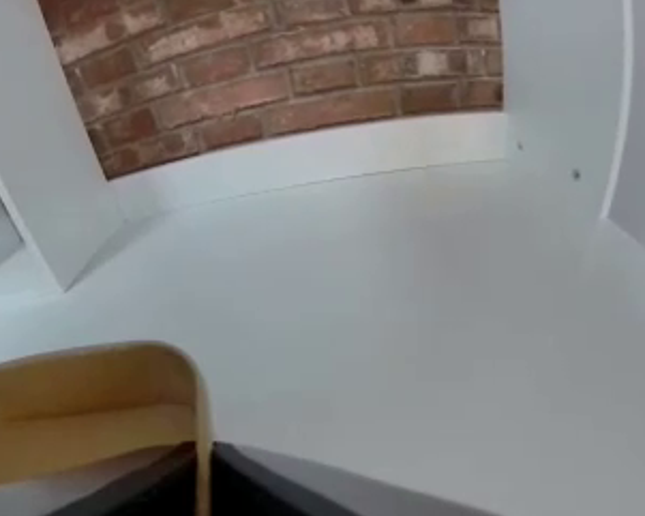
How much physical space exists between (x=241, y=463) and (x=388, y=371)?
16.2cm

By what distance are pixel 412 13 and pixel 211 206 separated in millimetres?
488

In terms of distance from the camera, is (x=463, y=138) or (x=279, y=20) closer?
(x=279, y=20)

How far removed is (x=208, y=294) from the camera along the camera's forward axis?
0.313 m

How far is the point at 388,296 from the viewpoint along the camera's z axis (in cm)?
29.8

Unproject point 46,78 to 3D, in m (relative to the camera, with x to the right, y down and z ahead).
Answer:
(-0.375, -0.284, 0.325)

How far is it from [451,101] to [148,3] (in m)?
0.566

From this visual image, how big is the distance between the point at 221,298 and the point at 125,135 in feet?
1.466

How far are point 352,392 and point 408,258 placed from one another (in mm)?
172

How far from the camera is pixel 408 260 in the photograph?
13.49 inches

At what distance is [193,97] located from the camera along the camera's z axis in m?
0.521

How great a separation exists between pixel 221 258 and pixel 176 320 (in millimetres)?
111

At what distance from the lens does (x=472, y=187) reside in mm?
484

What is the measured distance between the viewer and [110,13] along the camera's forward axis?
409mm

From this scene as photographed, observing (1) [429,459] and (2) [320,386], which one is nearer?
(1) [429,459]

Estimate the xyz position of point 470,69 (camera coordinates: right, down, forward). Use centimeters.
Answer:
(29.4, -34.6, 58.7)

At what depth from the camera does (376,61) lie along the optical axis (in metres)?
0.554

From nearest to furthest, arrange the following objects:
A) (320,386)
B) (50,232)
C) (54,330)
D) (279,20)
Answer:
(320,386), (54,330), (50,232), (279,20)

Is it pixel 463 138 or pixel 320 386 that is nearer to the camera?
pixel 320 386

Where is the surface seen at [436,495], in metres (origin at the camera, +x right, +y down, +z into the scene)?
(0.070, 0.124, 0.157)

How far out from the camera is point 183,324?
0.906 feet

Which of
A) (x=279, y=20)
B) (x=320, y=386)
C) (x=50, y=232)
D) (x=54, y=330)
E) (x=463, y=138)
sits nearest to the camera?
(x=320, y=386)

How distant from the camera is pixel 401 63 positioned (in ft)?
1.846
